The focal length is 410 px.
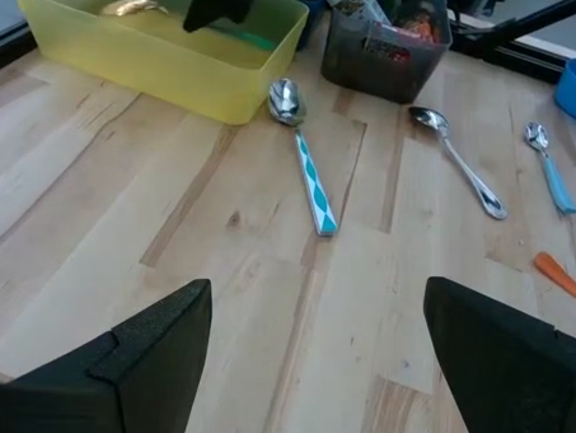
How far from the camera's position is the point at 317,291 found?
0.998 feet

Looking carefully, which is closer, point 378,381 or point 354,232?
point 378,381

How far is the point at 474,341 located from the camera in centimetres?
8.4

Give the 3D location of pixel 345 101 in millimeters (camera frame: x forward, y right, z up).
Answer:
(486, 67, 135)

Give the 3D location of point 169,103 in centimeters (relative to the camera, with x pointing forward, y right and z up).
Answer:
(41.4, -11.9, 11.3)

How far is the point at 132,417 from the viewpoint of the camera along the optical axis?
6.2 centimetres

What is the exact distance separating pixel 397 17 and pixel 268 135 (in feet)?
0.955

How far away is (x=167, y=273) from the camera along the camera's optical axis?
0.288 m

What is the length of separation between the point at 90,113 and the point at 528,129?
1.653ft

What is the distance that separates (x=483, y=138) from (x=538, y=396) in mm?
486

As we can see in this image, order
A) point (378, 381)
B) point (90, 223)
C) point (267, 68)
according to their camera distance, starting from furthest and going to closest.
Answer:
point (267, 68) → point (90, 223) → point (378, 381)

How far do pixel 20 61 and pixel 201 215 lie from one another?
0.265 meters

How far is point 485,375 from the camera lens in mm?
81

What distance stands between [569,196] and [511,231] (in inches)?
3.85

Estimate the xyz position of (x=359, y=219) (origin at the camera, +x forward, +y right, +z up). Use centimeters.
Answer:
(36.2, 6.2, -0.3)

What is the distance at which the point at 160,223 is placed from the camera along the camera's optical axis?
315 mm

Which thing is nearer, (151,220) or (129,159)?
(151,220)

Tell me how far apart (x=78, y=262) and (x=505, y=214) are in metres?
0.380

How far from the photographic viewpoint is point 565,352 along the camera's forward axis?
0.217 feet

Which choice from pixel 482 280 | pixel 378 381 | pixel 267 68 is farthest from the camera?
pixel 267 68

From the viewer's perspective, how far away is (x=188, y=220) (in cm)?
32.3

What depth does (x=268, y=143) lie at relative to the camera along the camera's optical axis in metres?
0.405

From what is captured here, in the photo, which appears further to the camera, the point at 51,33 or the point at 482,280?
the point at 51,33
